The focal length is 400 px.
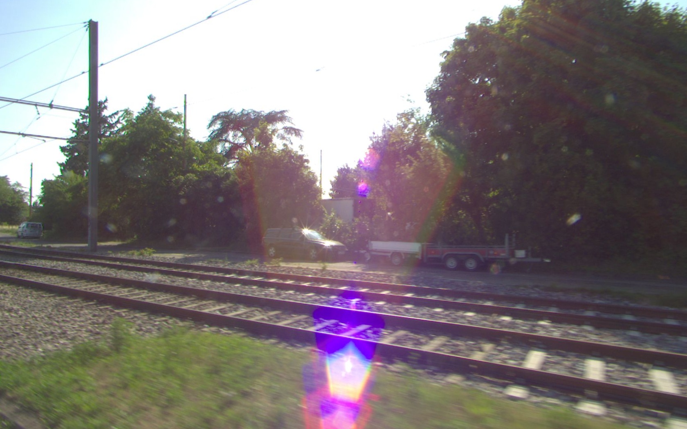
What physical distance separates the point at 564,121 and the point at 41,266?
1902 centimetres

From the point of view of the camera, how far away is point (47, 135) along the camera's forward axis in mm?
21332

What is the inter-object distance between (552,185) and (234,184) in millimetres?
21524

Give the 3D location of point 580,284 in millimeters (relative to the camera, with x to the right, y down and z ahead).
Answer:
(6659, 1908, 11081)

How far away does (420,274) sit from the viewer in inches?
521

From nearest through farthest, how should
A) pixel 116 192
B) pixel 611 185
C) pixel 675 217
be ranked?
pixel 675 217, pixel 611 185, pixel 116 192

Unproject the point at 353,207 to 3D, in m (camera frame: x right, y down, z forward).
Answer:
(0.63, -0.38, 24.03)

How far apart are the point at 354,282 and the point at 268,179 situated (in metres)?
16.2

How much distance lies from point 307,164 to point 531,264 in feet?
58.9

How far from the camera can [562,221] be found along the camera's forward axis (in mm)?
14135

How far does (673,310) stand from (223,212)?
28264mm

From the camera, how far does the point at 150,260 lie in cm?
1692

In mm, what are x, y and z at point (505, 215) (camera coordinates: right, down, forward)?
(7032, 34, 17210)

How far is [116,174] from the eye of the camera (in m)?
28.8

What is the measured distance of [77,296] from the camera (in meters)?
9.45

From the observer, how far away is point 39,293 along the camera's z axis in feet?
31.5

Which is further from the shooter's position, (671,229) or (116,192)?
(116,192)

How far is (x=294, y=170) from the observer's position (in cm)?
2375

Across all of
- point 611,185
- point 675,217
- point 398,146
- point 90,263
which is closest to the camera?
point 675,217

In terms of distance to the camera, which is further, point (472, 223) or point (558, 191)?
point (472, 223)

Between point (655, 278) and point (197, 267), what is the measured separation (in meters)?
15.7

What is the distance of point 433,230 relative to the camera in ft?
56.3

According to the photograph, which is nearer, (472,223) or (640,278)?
(640,278)
